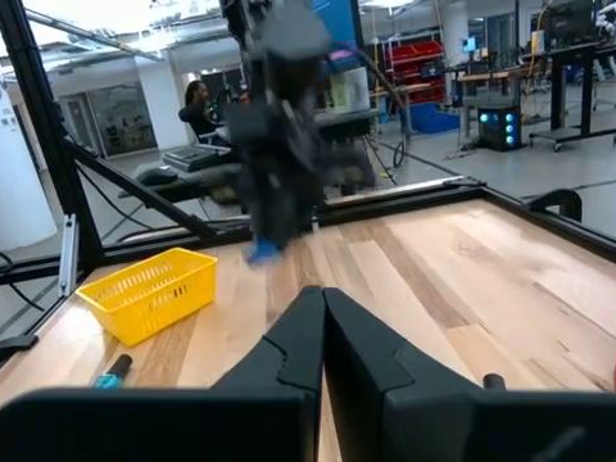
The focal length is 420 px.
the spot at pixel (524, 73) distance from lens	4533 millimeters
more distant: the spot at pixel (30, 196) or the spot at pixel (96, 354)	the spot at pixel (30, 196)
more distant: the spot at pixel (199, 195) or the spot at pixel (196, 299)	the spot at pixel (199, 195)
